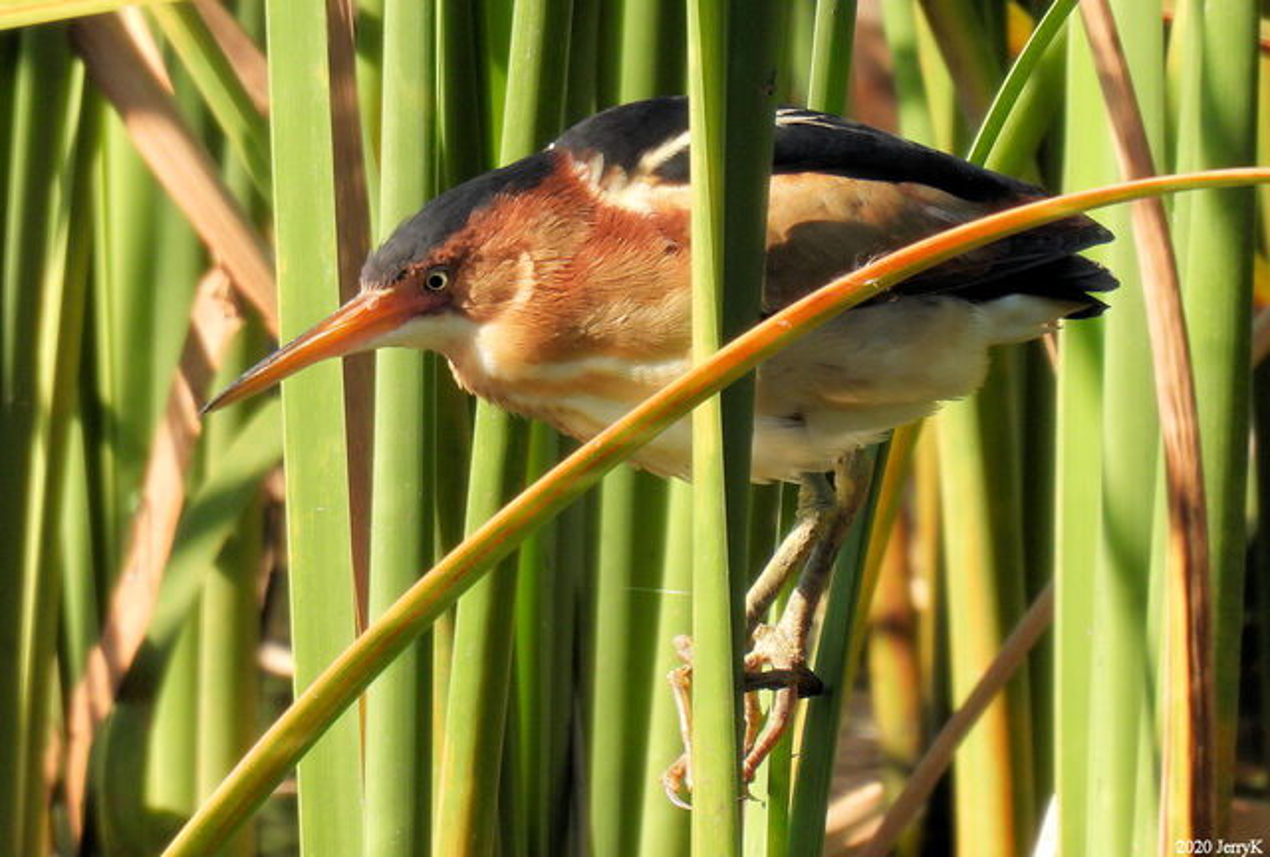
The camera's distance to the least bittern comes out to 65.8 centimeters.
